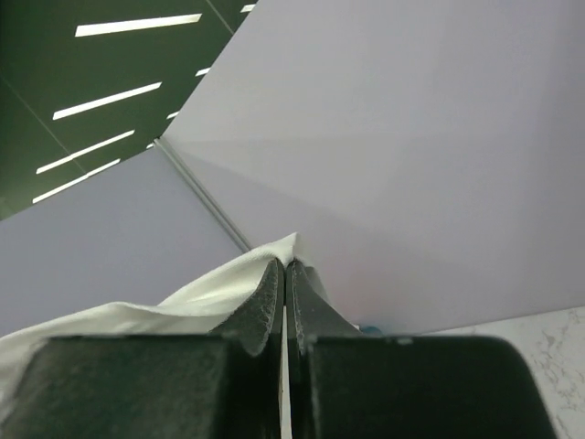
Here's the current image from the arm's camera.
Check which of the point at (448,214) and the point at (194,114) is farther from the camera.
point at (194,114)

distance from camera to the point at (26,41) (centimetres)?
216.1

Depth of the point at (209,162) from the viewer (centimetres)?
108.9

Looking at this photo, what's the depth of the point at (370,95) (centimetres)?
74.6

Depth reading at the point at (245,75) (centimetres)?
87.0

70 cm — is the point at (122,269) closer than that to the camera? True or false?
false

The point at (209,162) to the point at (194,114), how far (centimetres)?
14.6

